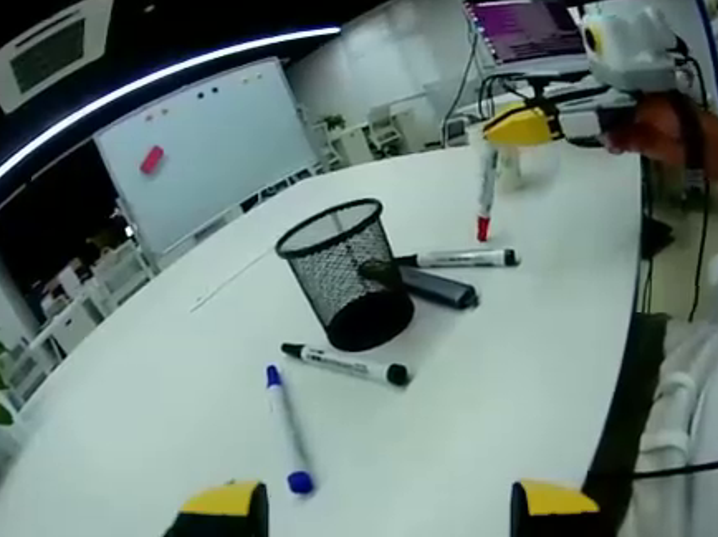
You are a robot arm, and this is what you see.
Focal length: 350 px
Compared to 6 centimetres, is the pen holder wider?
Yes
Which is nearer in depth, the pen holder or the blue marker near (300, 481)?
The blue marker, by the look of it.
